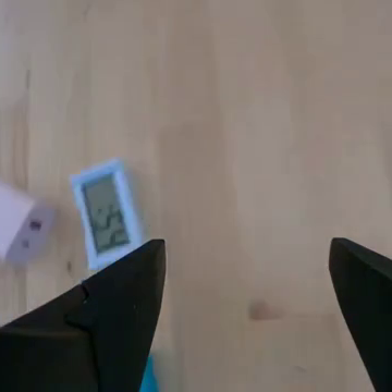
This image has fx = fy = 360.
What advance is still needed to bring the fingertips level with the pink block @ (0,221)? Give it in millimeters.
96 millimeters
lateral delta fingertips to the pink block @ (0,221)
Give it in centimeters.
left: 14.1 centimeters
